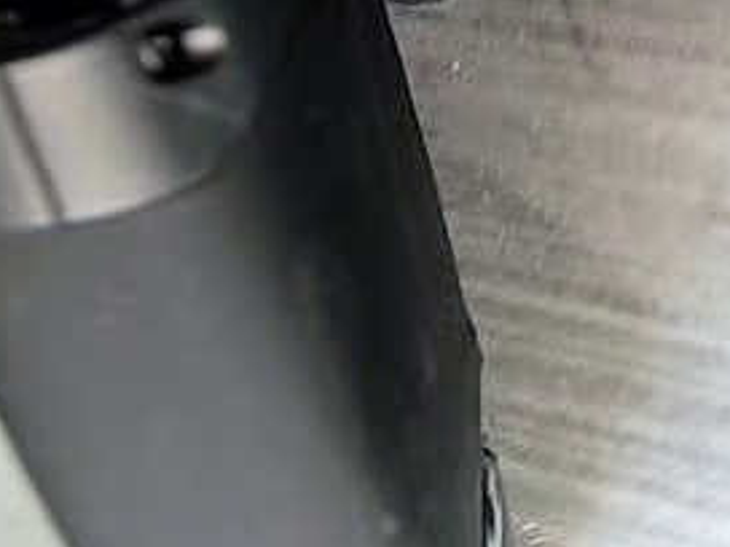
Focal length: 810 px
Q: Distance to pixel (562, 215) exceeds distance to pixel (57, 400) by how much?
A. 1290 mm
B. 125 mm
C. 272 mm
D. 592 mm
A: D
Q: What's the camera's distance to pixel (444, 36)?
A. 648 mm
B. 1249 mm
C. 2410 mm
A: A
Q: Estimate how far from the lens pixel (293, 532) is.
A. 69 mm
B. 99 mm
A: A
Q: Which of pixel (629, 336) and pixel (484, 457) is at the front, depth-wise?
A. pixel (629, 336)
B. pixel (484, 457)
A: B
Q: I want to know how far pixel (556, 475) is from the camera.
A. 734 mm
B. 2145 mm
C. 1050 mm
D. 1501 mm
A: A
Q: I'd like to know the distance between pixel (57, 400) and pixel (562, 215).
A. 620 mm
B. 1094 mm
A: A
